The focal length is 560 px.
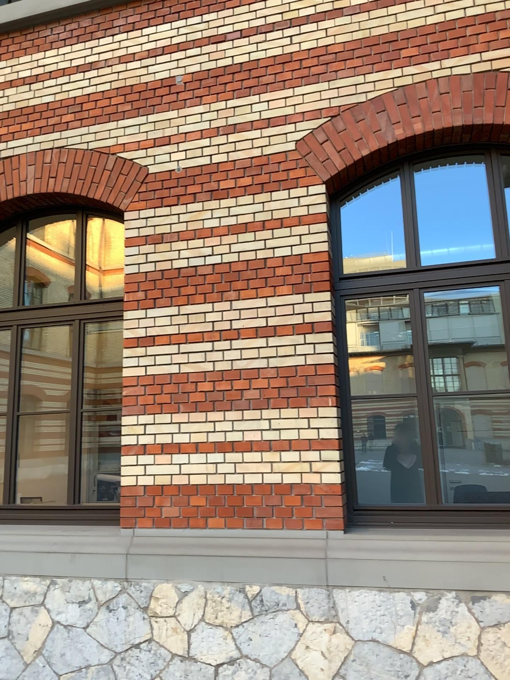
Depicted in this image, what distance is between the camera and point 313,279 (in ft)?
12.7

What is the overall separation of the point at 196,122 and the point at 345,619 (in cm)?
361

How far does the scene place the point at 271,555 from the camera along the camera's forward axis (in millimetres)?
3547

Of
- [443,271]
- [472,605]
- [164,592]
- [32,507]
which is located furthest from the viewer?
[32,507]

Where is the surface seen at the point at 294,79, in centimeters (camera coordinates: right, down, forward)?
(30, -187, 418)

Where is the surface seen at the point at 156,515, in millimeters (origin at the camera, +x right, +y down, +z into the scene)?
(-670, 1260, 3893)

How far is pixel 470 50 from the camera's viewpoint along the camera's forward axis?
12.7 feet

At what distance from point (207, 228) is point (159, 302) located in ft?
2.13

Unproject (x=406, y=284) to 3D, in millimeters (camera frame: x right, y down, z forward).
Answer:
(1066, -338, 3943)

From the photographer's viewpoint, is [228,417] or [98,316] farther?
[98,316]

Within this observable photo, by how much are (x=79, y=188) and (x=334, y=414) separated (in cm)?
272

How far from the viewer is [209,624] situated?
356 cm

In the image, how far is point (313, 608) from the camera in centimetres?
342

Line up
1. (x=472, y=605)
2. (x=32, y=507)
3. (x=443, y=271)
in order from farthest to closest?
1. (x=32, y=507)
2. (x=443, y=271)
3. (x=472, y=605)

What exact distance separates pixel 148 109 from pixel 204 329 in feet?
6.29

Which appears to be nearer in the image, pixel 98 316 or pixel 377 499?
pixel 377 499

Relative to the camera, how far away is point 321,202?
394cm

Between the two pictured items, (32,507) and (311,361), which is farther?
(32,507)

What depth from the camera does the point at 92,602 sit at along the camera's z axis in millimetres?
3785

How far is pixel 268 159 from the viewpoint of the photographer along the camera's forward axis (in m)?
4.11

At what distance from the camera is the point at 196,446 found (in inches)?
153

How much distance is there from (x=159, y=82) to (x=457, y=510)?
12.7 feet

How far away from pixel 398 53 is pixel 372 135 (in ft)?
2.12
